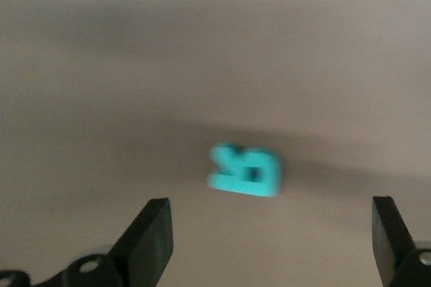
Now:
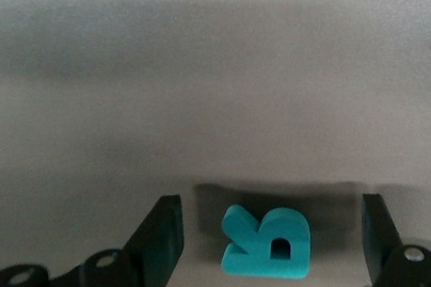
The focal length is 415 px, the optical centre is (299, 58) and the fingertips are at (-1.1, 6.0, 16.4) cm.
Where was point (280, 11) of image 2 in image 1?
[275, 10]
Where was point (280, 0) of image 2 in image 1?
[274, 1]
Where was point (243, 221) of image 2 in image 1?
[228, 154]
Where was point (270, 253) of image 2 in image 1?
[248, 177]
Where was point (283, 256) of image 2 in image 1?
[258, 176]
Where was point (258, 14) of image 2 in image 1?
[254, 12]
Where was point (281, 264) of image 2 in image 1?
[257, 185]
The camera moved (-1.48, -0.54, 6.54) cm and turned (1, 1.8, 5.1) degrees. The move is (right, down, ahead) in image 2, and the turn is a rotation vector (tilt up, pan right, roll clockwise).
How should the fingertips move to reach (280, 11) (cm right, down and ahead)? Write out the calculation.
In image 1: (275, 10)
Lens distortion: small
Corrected for the turn = (275, 10) rotated by (-1, -1.8, -5.1) degrees = (258, 20)
Disparity in x = 258 − 280 = -22 px
Pixels from centre = 258 − 299 = -41 px
Depth = (focal length × move right − pixels from centre × move ahead) ÷ disparity = (415 × (-1.48) − (-41) × 6.54) ÷ (-22) = (-614.2 − (-268.14)) ÷ (-22) = -346.06 ÷ (-22) = 15.7 cm
Right of the camera = (x − centre x) × depth ÷ focal length = (280 − 299) × 15.7 ÷ 415 = -0.7 cm
Down from the camera = (y − centre y) × depth ÷ focal length = (11 − 58) × 15.7 ÷ 415 = -1.8 cm
Offset = (right, down, depth) − fingertips = (-0.7, -1.8, 15.7) − (-1.1, 6.0, 16.4) = (0.4, -7.8, -0.7) cm
Between the fingers? no
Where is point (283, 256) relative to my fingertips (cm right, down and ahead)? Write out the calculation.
In image 1: (258, 176)
Lens distortion: small
Corrected for the turn = (258, 176) rotated by (-1, -1.8, -5.1) degrees = (256, 188)
Disparity in y = 188 − 256 = -68 px
Pixels from centre = 188 − 58 = 130 px
Depth = (focal length × move down − pixels from centre × move ahead) ÷ disparity = (415 × (-0.54) − 130 × 6.54) ÷ (-68) = (-224.1 − 850.2) ÷ (-68) = -1074.3 ÷ (-68) = 15.8 cm
Right of the camera = (x − centre x) × depth ÷ focal length = (283 − 299) × 15.8 ÷ 415 = -0.6 cm
Down from the camera = (y − centre y) × depth ÷ focal length = (256 − 58) × 15.8 ÷ 415 = 7.5 cm
Offset = (right, down, depth) − fingertips = (-0.6, 7.5, 15.8) − (-1.1, 6.0, 16.4) = (0.5, 1.5, -0.6) cm
Between the fingers? maybe
